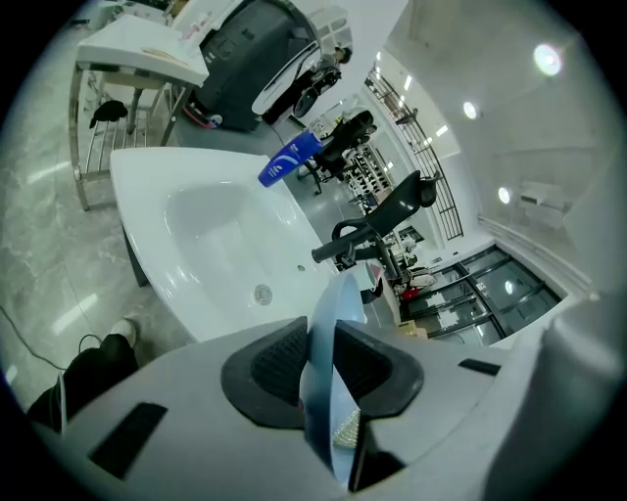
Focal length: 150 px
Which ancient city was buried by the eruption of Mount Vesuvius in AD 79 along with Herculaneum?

Pompeii

Checking: how far is the spot at (306, 166) from my camera right now, in m? Return JSON.

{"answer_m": 1.95}

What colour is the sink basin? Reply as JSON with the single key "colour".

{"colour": "white"}

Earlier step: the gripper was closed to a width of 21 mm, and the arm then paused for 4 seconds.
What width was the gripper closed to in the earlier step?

21 mm

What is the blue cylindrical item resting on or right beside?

The rim of the sink

what is distance of the drain at (262, 293) to the camera
Measure in m. Return JSON.

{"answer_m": 0.37}

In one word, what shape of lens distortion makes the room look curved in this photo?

Fisheye

